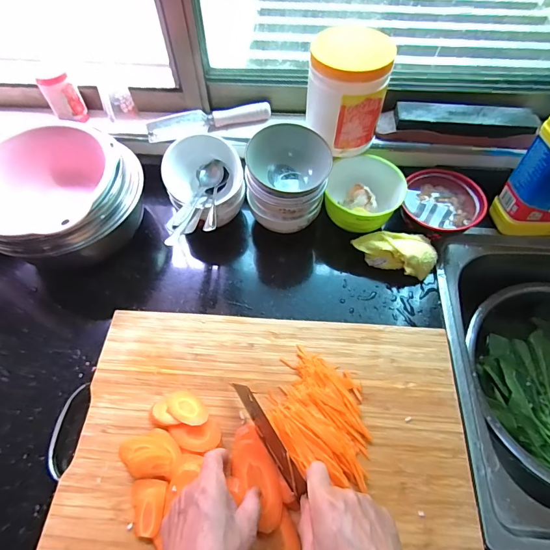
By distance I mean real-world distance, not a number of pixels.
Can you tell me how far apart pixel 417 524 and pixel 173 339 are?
0.343 meters

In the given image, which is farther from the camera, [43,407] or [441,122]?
[441,122]

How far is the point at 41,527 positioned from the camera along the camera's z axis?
0.371 meters

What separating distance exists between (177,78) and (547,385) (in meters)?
0.754

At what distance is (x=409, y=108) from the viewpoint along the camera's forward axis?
1.840 feet

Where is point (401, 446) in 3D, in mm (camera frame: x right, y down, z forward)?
(141, 191, 406)

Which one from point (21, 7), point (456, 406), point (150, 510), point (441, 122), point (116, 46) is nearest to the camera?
point (150, 510)

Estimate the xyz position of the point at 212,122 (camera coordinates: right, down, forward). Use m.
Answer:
(-0.099, -0.242, 0.578)

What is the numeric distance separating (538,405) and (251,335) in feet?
1.533

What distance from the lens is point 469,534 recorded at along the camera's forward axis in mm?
366

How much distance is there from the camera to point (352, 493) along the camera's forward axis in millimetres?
308

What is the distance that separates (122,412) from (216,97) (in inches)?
19.65

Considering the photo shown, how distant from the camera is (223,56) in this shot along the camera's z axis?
3.420 ft

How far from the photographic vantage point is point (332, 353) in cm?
45.9

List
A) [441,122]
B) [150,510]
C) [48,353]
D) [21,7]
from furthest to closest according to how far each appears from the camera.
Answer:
1. [21,7]
2. [441,122]
3. [48,353]
4. [150,510]

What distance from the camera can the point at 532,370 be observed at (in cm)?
59.0

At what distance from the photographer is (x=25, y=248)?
1.592 ft

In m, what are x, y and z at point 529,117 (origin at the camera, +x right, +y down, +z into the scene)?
(0.376, -0.232, 0.537)

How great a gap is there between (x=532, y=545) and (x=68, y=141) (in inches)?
30.24

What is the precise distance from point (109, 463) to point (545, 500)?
0.712 meters

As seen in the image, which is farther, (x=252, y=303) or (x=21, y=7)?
(x=21, y=7)

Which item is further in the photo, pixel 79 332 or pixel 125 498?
pixel 79 332

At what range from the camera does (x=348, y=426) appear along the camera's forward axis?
411 millimetres
